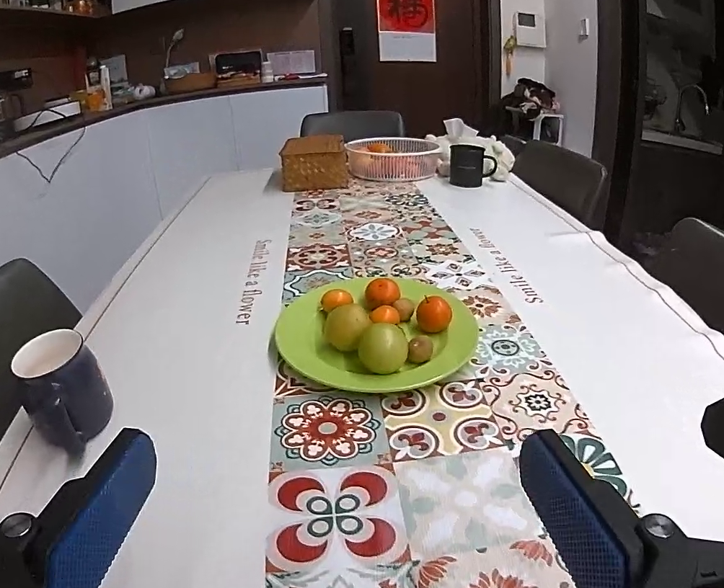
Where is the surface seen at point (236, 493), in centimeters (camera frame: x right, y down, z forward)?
(-9.6, 15.4, 30.7)

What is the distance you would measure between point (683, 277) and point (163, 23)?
243.1cm

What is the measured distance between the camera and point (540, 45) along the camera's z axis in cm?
208.6

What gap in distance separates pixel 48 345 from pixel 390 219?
63.4cm

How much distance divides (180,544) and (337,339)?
0.246m

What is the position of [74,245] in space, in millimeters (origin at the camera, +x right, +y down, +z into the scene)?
(-936, -167, 1228)

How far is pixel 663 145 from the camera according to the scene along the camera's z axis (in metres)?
1.831

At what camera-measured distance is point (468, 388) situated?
0.412m

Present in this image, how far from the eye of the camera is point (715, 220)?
6.664 ft

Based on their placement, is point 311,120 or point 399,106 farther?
point 399,106

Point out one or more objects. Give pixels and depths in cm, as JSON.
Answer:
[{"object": "green plate", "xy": [440, 369], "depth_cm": 41.3}]

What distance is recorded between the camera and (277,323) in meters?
0.480

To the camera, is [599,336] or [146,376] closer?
[146,376]

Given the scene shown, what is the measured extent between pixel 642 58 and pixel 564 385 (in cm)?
198.8

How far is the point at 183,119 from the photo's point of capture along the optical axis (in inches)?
73.50

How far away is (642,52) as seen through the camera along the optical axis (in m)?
1.530

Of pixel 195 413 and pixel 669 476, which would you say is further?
pixel 195 413

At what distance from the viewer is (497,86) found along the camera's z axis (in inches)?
87.18
